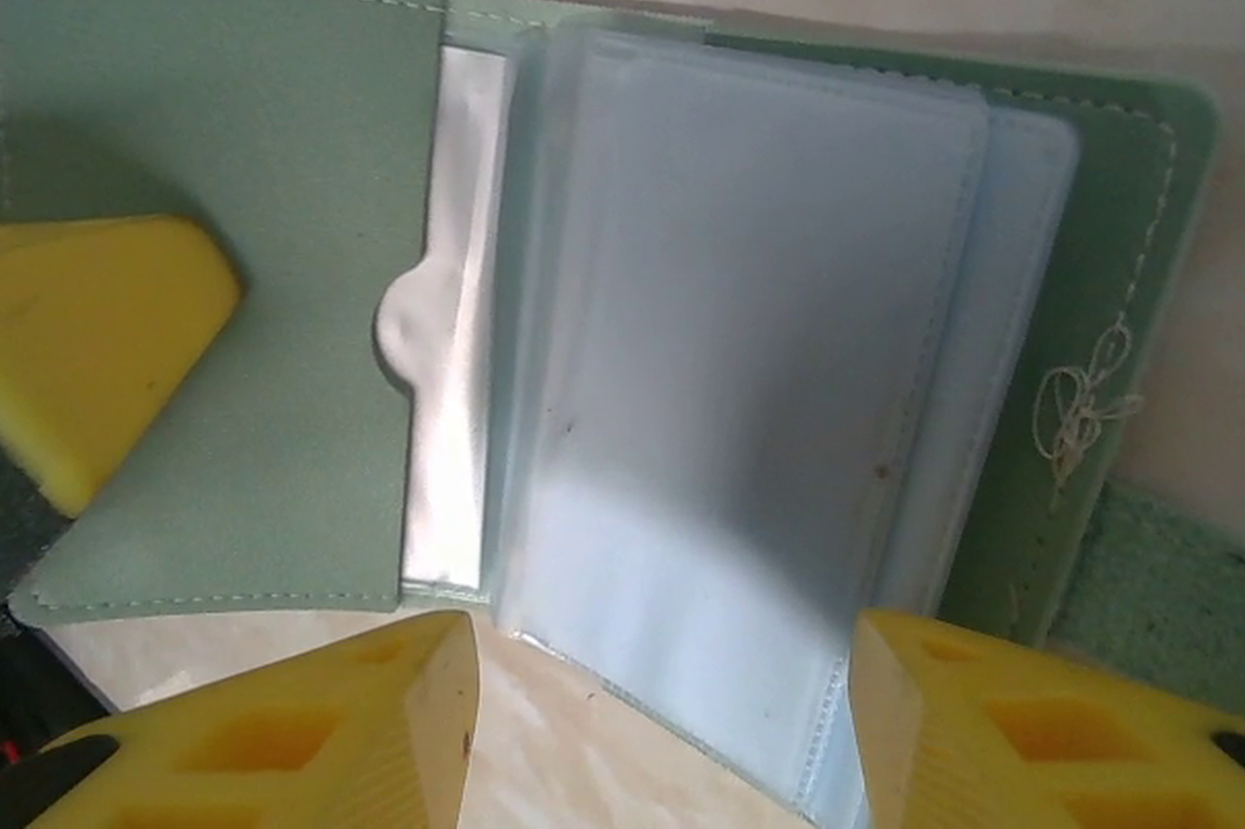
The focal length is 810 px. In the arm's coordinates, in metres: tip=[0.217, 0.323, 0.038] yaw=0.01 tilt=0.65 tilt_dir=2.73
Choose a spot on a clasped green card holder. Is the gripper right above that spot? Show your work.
Clasped green card holder: at (250, 93)
Where the gripper would land: (736, 589)
Offset right in the image: about -0.067 m
Offset up in the image: about 0.065 m
Image right, in the arm's axes = (cos(yaw), sin(yaw)) = (cos(0.01), sin(0.01)) = (1.000, 0.010)
Image up, in the arm's axes = (-sin(yaw), cos(yaw)) = (-0.010, 1.000)
Move = offset right * image right + offset up * image up = -0.067 * (1.000, 0.010) + 0.065 * (-0.010, 1.000) = (-0.068, 0.064) m
New position = tip + move = (0.217, 0.323) + (-0.068, 0.064) = (0.149, 0.387) m
Length of the move = sqrt((-0.068)^2 + 0.064^2) = 0.093 m
Lined up (within 0.02 m)? 0.093 >= 0.02, so no
